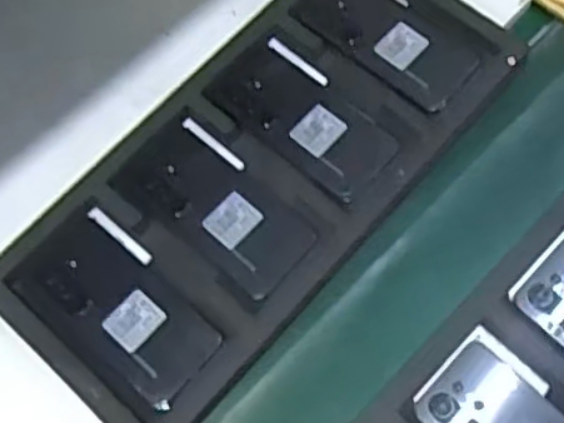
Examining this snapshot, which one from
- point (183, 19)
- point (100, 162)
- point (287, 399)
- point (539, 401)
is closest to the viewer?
point (539, 401)

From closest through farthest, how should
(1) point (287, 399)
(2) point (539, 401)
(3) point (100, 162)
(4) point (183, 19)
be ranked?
(2) point (539, 401), (1) point (287, 399), (3) point (100, 162), (4) point (183, 19)

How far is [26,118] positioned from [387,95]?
36.0 cm

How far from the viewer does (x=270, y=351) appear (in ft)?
2.148

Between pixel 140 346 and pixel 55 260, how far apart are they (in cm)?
10.7

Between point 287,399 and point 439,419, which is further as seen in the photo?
point 287,399

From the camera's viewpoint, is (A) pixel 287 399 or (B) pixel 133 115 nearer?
(A) pixel 287 399

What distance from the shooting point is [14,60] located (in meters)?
0.821

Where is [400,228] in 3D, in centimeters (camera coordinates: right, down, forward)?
(10.5, 1.5, 68.4)

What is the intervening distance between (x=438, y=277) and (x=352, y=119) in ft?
0.536

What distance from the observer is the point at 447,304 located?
0.696 meters

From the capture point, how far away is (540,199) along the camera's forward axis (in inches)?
27.78

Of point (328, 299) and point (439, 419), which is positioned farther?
point (328, 299)

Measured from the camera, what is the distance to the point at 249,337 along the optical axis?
2.121 feet

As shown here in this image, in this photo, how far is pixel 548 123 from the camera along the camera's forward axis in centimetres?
71.4

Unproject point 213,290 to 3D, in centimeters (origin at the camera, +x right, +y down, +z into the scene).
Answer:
(-5.7, 6.6, 66.4)

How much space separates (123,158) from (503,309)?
35.8 centimetres

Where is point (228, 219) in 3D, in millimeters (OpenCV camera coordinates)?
(-46, 7, 681)

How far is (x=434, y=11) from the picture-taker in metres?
0.734

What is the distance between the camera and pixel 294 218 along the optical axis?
0.672 metres

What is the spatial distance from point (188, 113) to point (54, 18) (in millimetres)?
210

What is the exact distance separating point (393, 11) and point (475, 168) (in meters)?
0.174

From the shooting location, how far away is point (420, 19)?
0.733 metres
